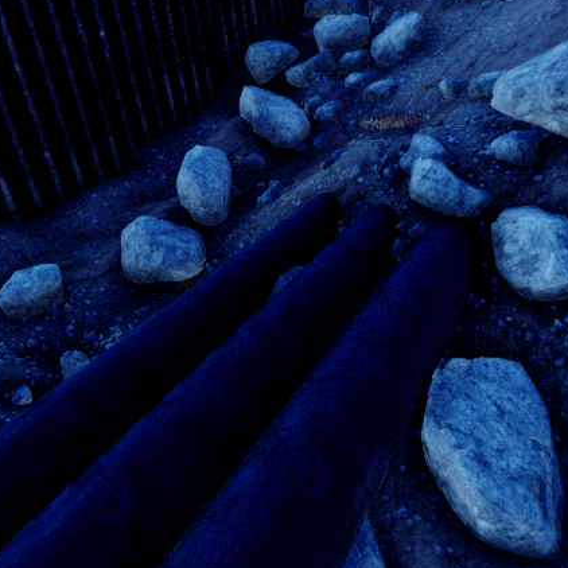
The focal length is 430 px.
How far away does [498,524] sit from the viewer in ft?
9.87

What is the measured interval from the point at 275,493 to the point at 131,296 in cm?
472

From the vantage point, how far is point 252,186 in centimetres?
823

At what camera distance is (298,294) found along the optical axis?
386 centimetres

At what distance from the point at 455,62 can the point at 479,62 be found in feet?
2.39

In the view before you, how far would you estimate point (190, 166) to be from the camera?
276 inches

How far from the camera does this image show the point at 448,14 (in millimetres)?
10077

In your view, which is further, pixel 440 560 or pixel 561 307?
pixel 561 307

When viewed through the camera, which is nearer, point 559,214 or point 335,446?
point 335,446

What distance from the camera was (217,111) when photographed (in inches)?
423

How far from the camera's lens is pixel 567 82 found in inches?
163

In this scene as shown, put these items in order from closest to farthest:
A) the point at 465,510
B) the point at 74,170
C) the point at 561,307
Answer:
1. the point at 465,510
2. the point at 561,307
3. the point at 74,170

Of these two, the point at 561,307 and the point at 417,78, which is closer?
the point at 561,307

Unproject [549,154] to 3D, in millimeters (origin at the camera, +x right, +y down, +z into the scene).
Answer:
(2764, -1412, 4815)

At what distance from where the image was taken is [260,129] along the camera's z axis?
9.04 meters

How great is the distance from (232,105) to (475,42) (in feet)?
18.6

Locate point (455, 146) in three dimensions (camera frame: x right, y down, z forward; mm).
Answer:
(2106, -1760, 5525)

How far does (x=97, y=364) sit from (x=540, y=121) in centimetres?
466

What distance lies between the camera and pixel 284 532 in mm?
2205

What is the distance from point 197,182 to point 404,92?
190 inches

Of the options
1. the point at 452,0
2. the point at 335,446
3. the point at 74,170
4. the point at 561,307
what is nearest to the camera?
the point at 335,446

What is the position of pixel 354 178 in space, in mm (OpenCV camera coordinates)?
(919, -1452, 5822)

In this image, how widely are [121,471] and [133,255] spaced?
4.22 meters
